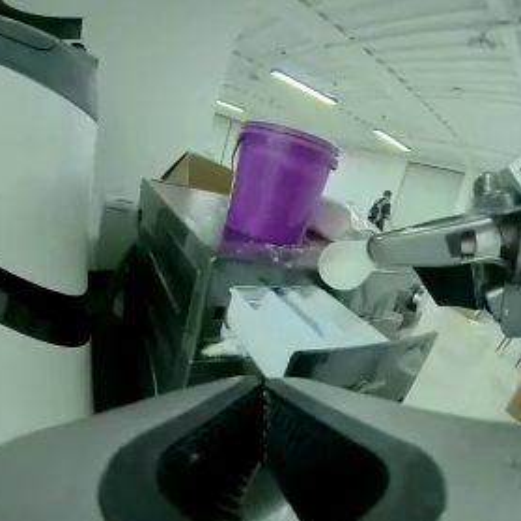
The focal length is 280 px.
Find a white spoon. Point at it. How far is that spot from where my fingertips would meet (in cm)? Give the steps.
Where the fingertips would meet: pixel (277, 367), depth ≈ 11.0 cm
White spoon: pixel (344, 264), depth ≈ 25.4 cm
Ahead = object depth - fingertip depth = 25.4 - 11.0 = 14.4 cm
Right of the fingertips ≈ 7.2 cm
Down from the fingertips ≈ -2.9 cm
Total distance = √(ahead² + right² + down²) = √(14.4² + 7.2² + (-2.9)²) = 16.4 cm
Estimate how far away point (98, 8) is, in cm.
102.7
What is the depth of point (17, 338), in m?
0.302
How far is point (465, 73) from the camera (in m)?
2.231
